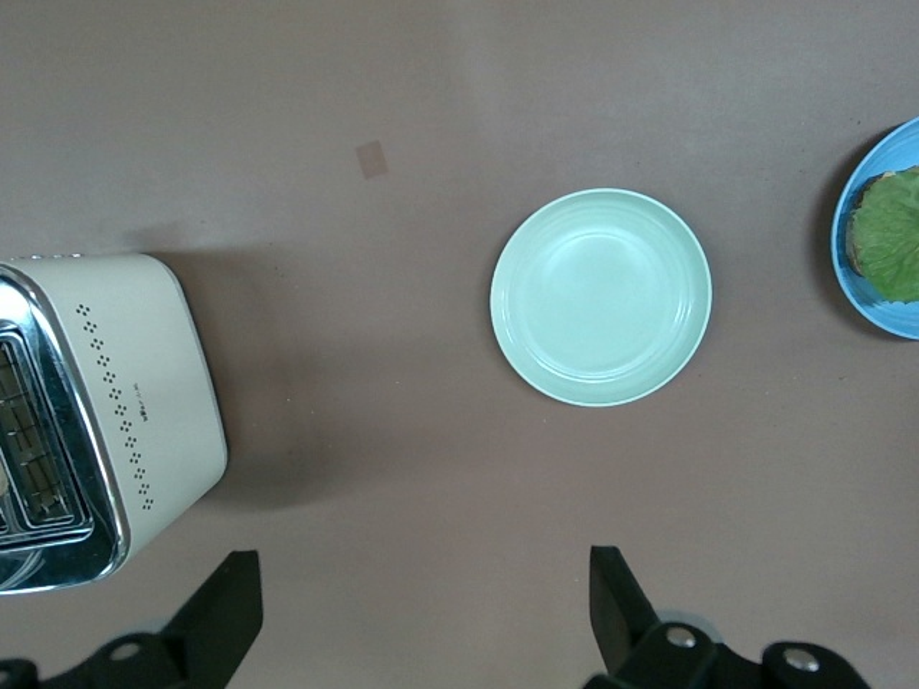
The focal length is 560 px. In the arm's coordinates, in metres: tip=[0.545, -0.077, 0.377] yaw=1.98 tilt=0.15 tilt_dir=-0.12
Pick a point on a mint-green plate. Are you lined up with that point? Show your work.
Mint-green plate: pixel (600, 286)
Spot straight below the gripper: (484, 327)
Offset right in the image ≈ 0.109 m
Offset up in the image ≈ 0.040 m
Image right, in the arm's axes = (cos(yaw), sin(yaw)) = (cos(1.98), sin(1.98)) = (-0.398, 0.917)
Image up, in the arm's axes = (-sin(yaw), cos(yaw)) = (-0.917, -0.398)
Move = offset right × image right + offset up × image up = 0.109 × (-0.398, 0.917) + 0.040 × (-0.917, -0.398) = (-0.080, 0.084) m
New position = tip + move = (0.545, -0.077) + (-0.080, 0.084) = (0.465, 0.007) m
Length of the move = √((-0.080)² + 0.084²) = 0.116 m
Lined up (within 0.02 m)? 0.116 ≥ 0.02, so no
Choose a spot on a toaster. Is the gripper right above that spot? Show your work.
Toaster: pixel (112, 444)
Spot straight below the gripper: (484, 327)
Offset right in the image ≈ -0.270 m
Offset up in the image ≈ -0.056 m
Image right, in the arm's axes = (cos(yaw), sin(yaw)) = (cos(1.98), sin(1.98)) = (-0.398, 0.917)
Image up, in the arm's axes = (-sin(yaw), cos(yaw)) = (-0.917, -0.398)
Move = offset right × image right + offset up × image up = -0.270 × (-0.398, 0.917) + (-0.056) × (-0.917, -0.398) = (0.159, -0.225) m
New position = tip + move = (0.545, -0.077) + (0.159, -0.225) = (0.704, -0.302) m
Length of the move = √(0.159² + (-0.225)²) = 0.276 m
Lined up (within 0.02 m)? 0.276 ≥ 0.02, so no
